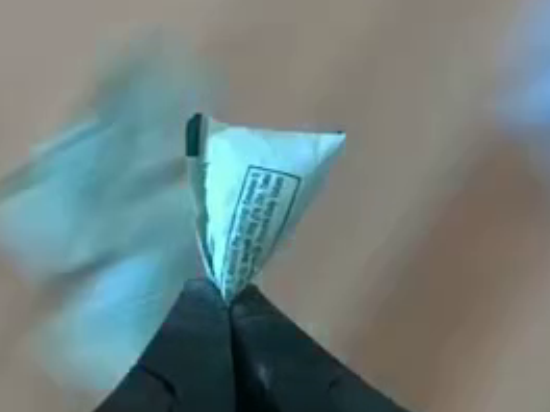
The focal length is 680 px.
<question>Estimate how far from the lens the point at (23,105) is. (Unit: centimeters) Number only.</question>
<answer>16.5</answer>
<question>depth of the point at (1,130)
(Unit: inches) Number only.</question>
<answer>6.4</answer>
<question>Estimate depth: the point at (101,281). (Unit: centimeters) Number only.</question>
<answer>16.0</answer>
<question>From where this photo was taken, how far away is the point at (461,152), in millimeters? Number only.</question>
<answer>202</answer>
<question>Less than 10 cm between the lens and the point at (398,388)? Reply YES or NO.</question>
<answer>NO</answer>
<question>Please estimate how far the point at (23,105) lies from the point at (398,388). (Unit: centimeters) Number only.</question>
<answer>12.2</answer>
